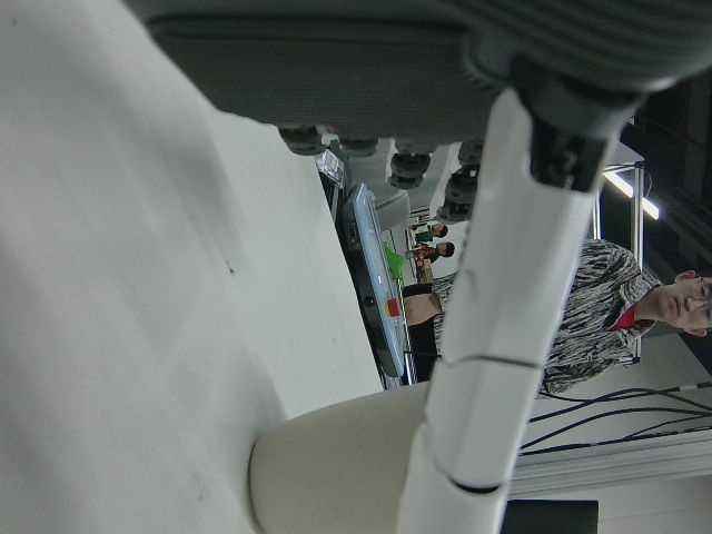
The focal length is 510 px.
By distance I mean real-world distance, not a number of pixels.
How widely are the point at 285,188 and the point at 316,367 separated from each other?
150 mm

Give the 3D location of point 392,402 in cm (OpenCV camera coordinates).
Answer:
(1.6, 6.6, 24.7)

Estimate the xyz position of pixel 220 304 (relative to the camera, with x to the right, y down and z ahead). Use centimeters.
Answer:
(-7.0, 2.0, 26.2)

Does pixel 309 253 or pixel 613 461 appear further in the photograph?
pixel 613 461

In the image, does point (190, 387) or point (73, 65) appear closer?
point (73, 65)

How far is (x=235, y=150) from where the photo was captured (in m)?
0.33

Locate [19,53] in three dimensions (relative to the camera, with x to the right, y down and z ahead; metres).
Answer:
(-0.104, -0.065, 0.158)

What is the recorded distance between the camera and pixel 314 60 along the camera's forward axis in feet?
0.26

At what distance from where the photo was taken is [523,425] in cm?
9.1

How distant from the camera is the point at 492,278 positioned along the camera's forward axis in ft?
0.27

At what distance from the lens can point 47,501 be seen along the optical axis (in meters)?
0.14

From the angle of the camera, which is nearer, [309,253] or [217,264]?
[217,264]

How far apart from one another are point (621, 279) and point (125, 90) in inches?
62.07

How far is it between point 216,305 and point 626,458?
70.4 centimetres

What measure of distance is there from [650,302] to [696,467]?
35.32 inches

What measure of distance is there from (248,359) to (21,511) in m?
0.16

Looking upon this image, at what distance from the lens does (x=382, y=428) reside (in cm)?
23.3

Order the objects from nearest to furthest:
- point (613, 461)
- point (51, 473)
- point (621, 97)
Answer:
point (621, 97) → point (51, 473) → point (613, 461)

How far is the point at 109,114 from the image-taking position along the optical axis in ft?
0.65

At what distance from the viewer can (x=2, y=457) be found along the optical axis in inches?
4.92

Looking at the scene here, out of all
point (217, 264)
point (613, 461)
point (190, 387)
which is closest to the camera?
point (190, 387)

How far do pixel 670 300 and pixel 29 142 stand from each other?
166.3cm

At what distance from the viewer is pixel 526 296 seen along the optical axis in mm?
81
